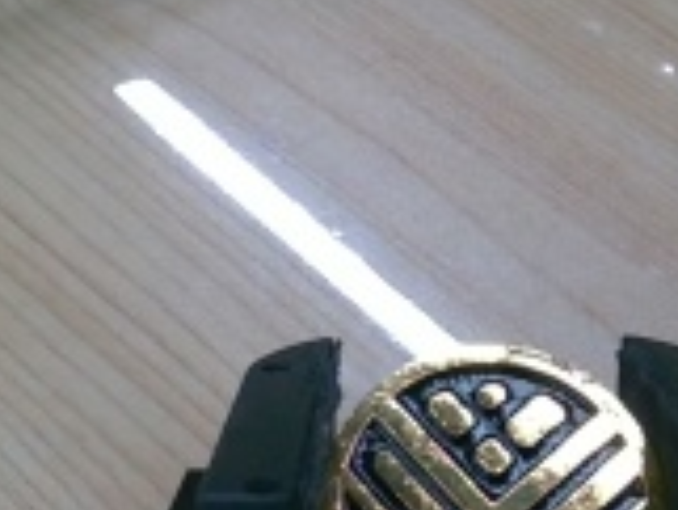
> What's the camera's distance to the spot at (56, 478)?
Roughly 12.5 cm
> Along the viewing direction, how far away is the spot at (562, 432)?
Roughly 7.2 cm
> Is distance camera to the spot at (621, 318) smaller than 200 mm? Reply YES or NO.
YES
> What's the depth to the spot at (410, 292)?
Roughly 13.5 cm
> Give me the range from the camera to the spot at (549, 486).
Roughly 7.0 cm
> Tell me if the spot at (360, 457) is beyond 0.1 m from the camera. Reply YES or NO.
NO
